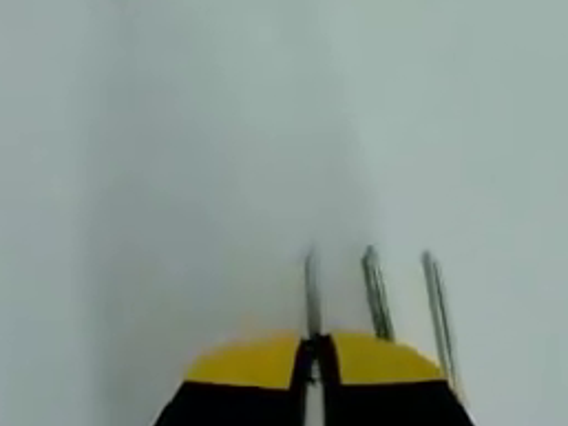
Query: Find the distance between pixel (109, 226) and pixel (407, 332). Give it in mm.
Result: 93 mm
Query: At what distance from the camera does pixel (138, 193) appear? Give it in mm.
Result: 139 mm from the camera.
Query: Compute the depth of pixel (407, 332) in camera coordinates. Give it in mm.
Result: Looks like 129 mm.
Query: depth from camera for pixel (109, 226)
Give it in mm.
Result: Around 136 mm.
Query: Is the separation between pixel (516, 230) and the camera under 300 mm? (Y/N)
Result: Y
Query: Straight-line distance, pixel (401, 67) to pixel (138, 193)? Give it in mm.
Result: Roughly 96 mm.
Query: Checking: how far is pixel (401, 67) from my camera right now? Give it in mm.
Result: I'd estimate 151 mm.
